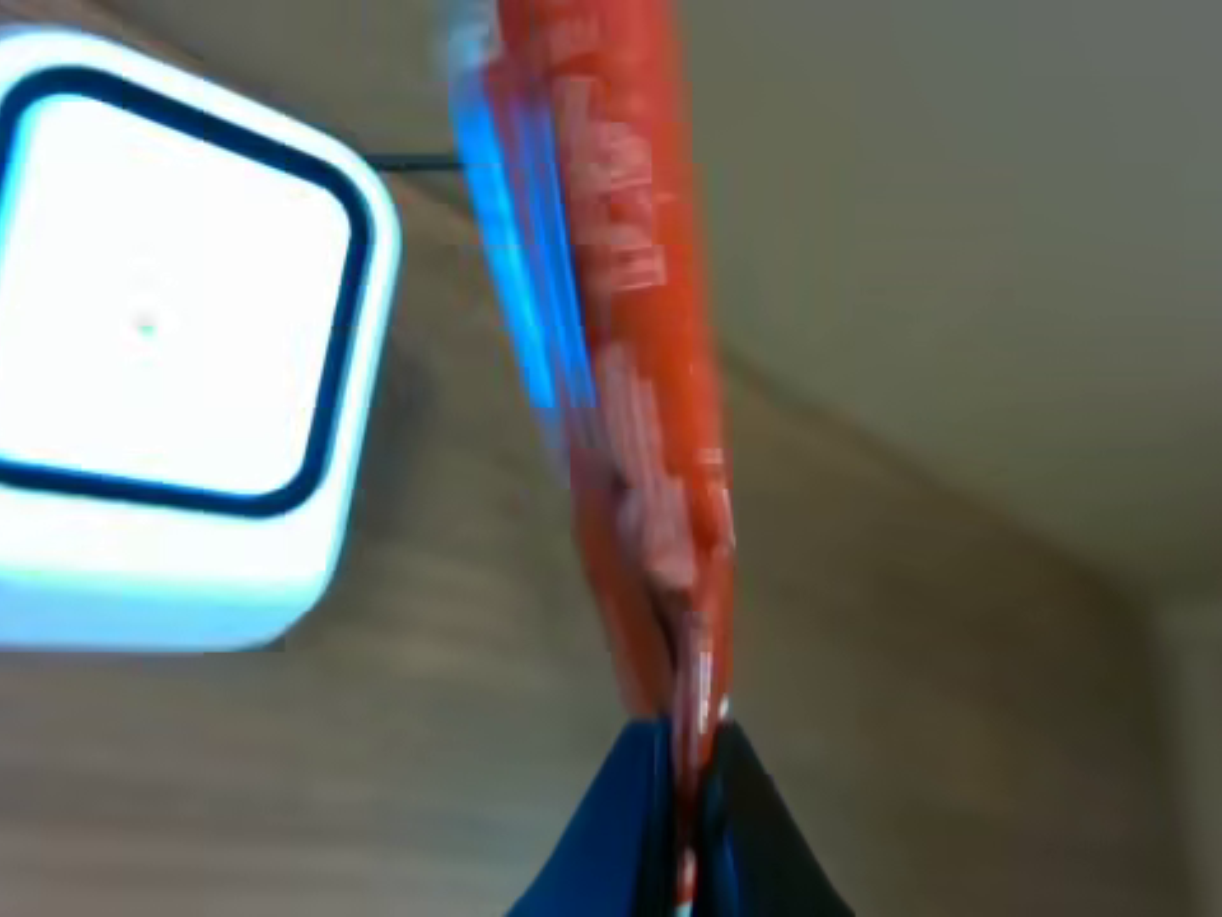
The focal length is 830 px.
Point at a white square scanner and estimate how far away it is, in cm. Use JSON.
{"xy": [141, 266], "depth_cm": 16.7}
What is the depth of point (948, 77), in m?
0.25
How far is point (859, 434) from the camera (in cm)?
47.6
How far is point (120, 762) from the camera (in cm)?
20.6
